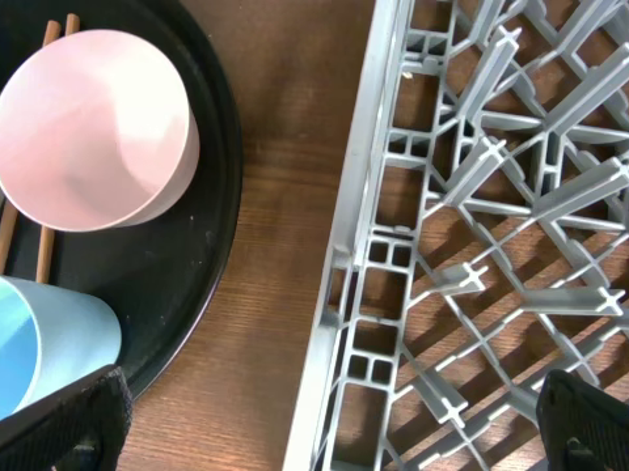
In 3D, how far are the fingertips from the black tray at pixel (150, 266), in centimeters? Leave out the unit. 21.6
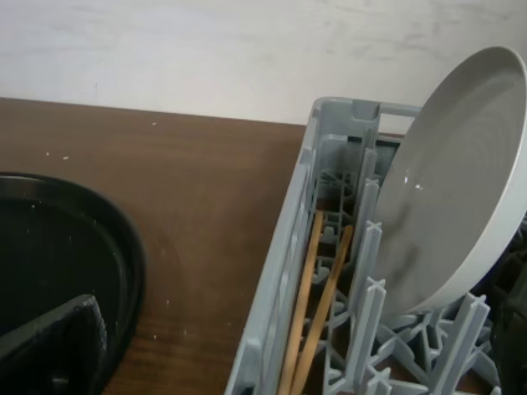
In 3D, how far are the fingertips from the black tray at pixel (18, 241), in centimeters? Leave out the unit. 35.8
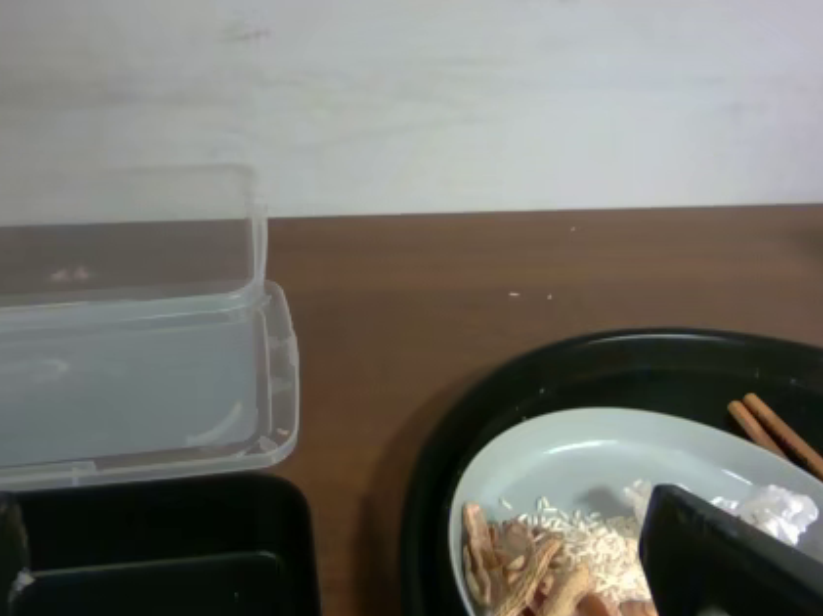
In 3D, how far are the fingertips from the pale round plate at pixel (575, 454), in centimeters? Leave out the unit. 26.9
